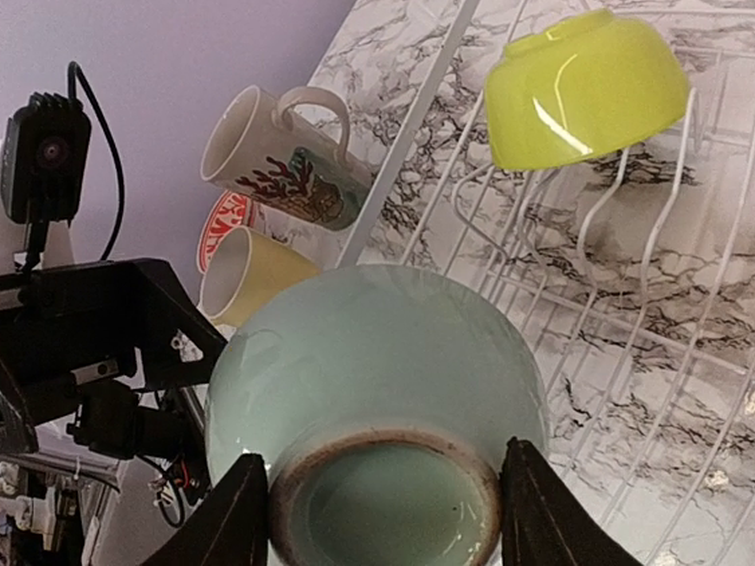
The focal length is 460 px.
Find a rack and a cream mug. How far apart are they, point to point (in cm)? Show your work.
Rack: at (496, 251), depth ≈ 30.3 cm
Cream mug: at (267, 156), depth ≈ 35.7 cm
Difference across the image ≈ 18.2 cm
Depth difference = 35.7 − 30.3 = 5.4 cm
Total distance = √(difference across the image² + depth difference²) = √(18.2² + 5.4²) = 19.0 cm
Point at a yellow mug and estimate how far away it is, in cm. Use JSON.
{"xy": [252, 267], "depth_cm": 33.4}
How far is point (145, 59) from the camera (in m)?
0.58
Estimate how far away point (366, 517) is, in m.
0.09
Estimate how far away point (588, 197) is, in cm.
26.6
